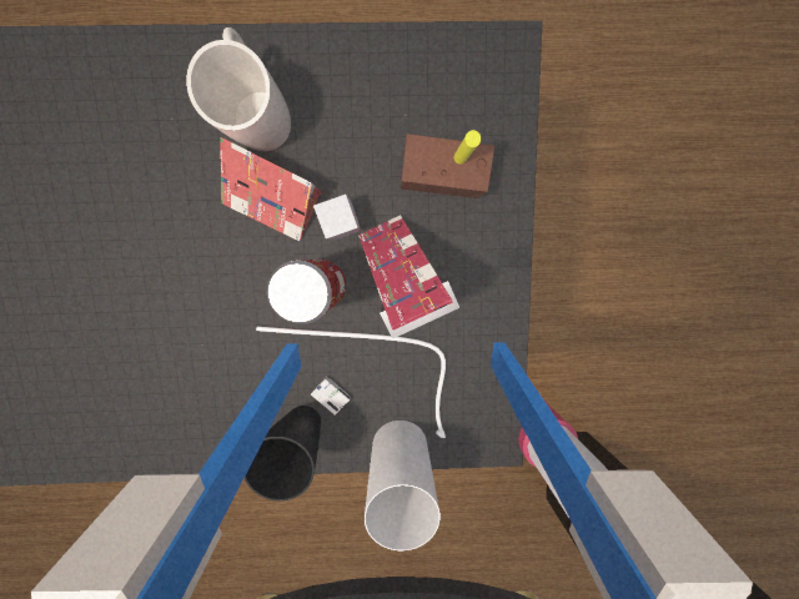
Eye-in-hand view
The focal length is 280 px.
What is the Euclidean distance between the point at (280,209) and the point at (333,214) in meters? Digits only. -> 0.08
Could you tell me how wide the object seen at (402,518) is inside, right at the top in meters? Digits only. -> 0.09
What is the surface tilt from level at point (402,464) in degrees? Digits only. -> 90
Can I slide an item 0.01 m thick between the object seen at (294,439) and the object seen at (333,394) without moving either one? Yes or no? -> Yes.
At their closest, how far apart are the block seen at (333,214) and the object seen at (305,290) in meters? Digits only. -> 0.03
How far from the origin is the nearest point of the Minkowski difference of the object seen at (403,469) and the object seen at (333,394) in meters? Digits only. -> 0.07
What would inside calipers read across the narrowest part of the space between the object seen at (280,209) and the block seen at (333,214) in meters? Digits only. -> 0.01
